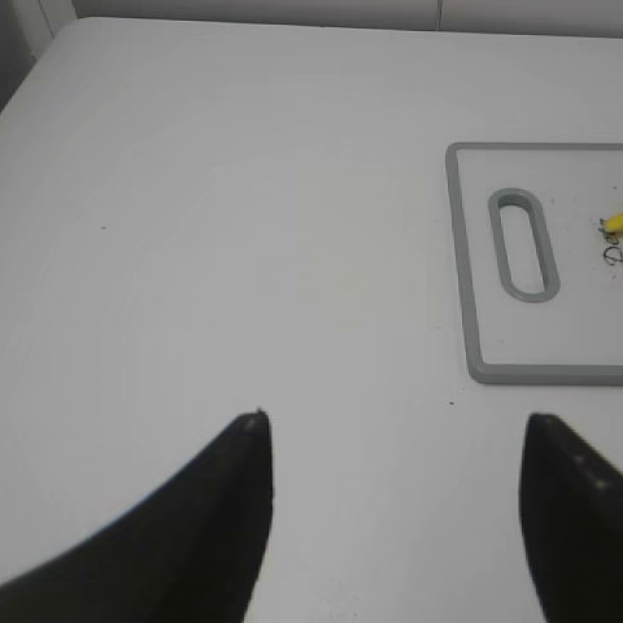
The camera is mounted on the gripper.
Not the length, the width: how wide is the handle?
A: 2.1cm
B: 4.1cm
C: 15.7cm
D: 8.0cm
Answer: B
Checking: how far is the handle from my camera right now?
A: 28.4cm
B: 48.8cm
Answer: B
